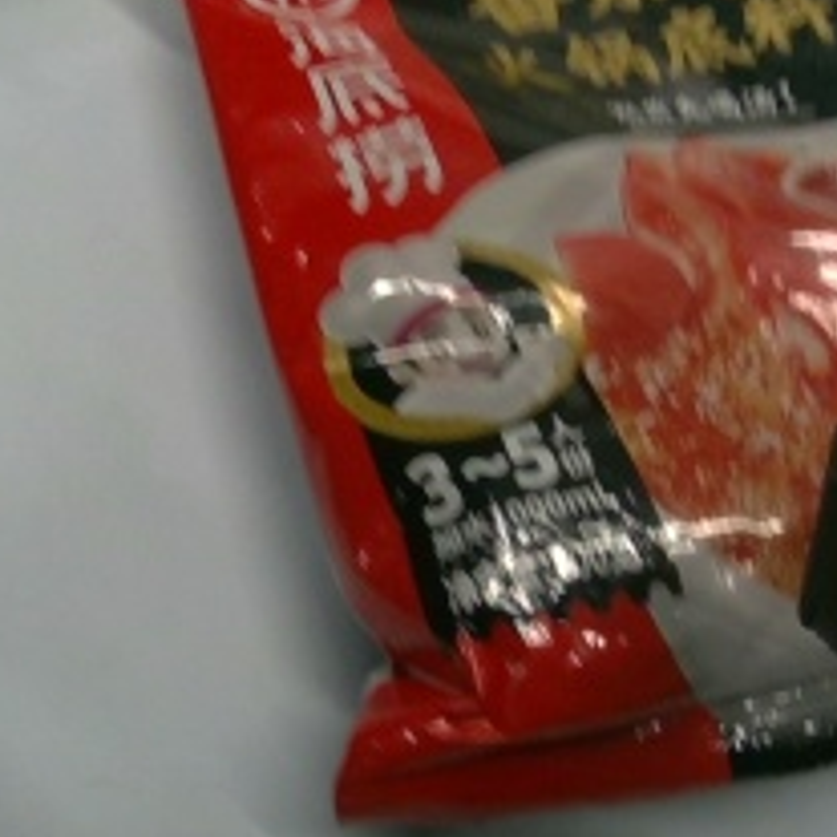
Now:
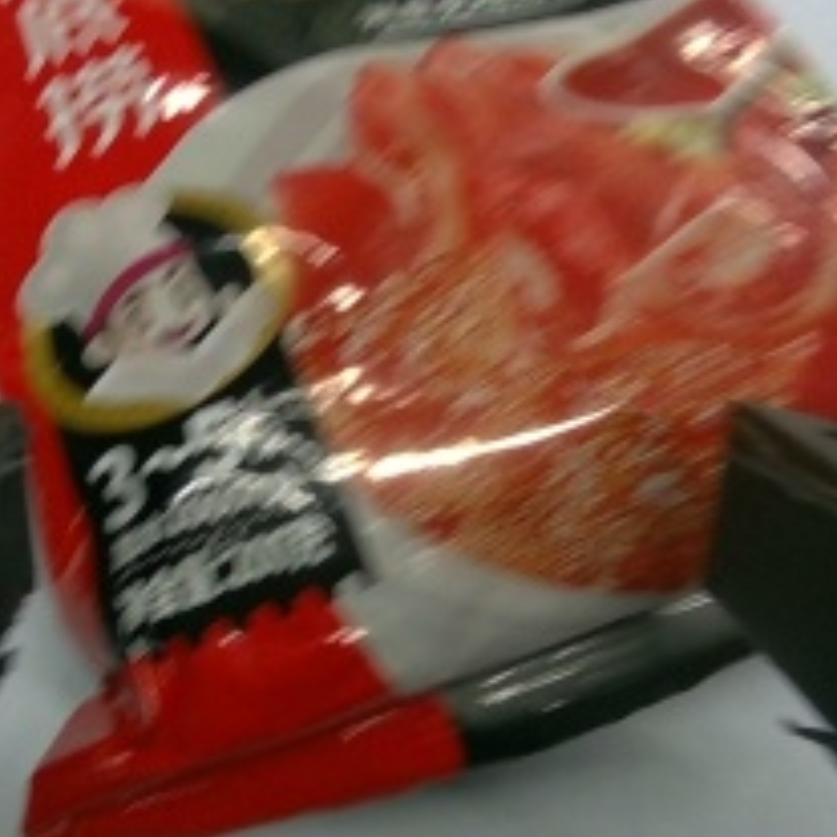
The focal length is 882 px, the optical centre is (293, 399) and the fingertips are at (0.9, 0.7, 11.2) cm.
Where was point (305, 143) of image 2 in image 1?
[577, 213]
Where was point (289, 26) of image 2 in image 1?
[547, 113]
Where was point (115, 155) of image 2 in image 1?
[401, 208]
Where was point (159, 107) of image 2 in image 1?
[438, 171]
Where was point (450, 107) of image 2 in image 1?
[711, 194]
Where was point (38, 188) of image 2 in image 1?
[331, 228]
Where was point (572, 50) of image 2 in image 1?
[804, 156]
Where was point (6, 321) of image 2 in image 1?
[308, 338]
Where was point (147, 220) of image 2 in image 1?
[441, 263]
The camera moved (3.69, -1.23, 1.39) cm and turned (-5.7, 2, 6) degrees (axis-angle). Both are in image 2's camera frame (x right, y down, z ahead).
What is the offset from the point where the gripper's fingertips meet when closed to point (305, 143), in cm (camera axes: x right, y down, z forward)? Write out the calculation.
Match in image 1: (577, 213)
Lens distortion: small
Without the rotation = (577, 213) rotated by (5.7, -2, -6) degrees = (525, 94)
Disparity in x = 525 − 305 = 220 px
Pixels from centre = 525 − 293 = 232 px
Depth = (focal length × move right − pixels from centre × move ahead) ÷ disparity = (882 × 3.69 − 232 × 1.39) ÷ 220 = (3254.58 − 322.48) ÷ 220 = 2932.1 ÷ 220 = 13.3 cm
Right of the camera = (x − centre x) × depth ÷ focal length = (305 − 293) × 13.3 ÷ 882 = 0.2 cm
Down from the camera = (y − centre y) × depth ÷ focal length = (143 − 399) × 13.3 ÷ 882 = -3.9 cm
Offset = (right, down, depth) − fingertips = (0.2, -3.9, 13.3) − (0.9, 0.7, 11.2) = (-0.7, -4.6, 2.1) cm
If I closed now, would that point be between the fingertips? no
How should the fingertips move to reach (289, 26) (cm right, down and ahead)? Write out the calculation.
Match in image 1: (547, 113)
Lens distortion: small
Without the rotation = (547, 113) rotated by (5.7, -2, -6) degrees = (487, -9)
Disparity in x = 487 − 289 = 198 px
Pixels from centre = 487 − 293 = 194 px
Depth = (focal length × move right − pixels from centre × move ahead) ÷ disparity = (882 × 3.69 − 194 × 1.39) ÷ 198 = (3254.58 − 269.66) ÷ 198 = 2984.92 ÷ 198 = 15.1 cm
Right of the camera = (x − centre x) × depth ÷ focal length = (289 − 293) × 15.1 ÷ 882 = -0.1 cm
Down from the camera = (y − centre y) × depth ÷ focal length = (26 − 399) × 15.1 ÷ 882 = -6.4 cm
Offset = (right, down, depth) − fingertips = (-0.1, -6.4, 15.1) − (0.9, 0.7, 11.2) = (-1.0, -7.1, 3.9) cm
If I closed now, would that point be between the fingertips? no
